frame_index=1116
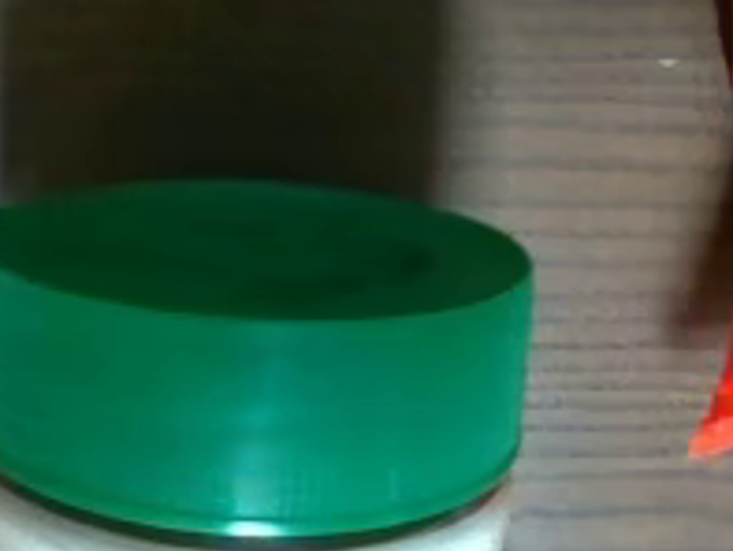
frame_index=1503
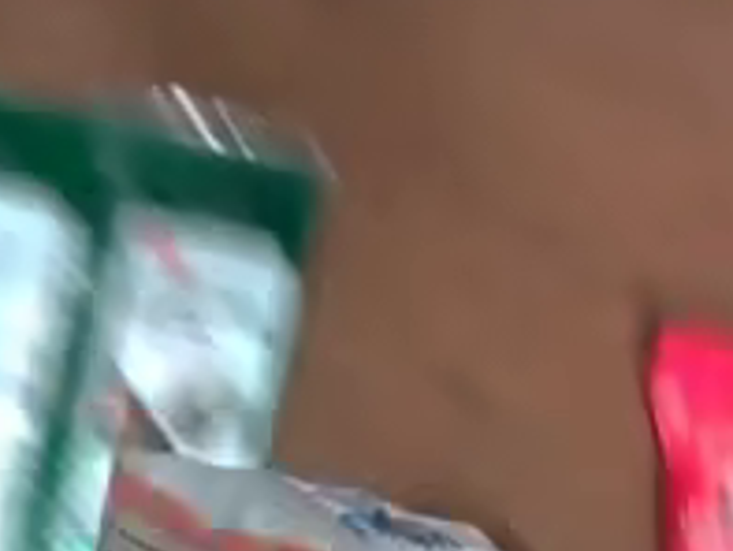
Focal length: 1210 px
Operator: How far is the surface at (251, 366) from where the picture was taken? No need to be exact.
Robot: 42 centimeters.
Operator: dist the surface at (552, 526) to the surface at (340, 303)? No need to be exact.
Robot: 11 centimeters.
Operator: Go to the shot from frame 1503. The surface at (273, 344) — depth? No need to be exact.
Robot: 43 centimeters.
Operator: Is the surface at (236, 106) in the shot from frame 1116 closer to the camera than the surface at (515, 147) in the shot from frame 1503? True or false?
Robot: True.
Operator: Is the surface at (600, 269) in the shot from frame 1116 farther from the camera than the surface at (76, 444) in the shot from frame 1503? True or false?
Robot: False.
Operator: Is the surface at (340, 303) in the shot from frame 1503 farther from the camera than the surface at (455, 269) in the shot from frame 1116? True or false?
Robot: True.
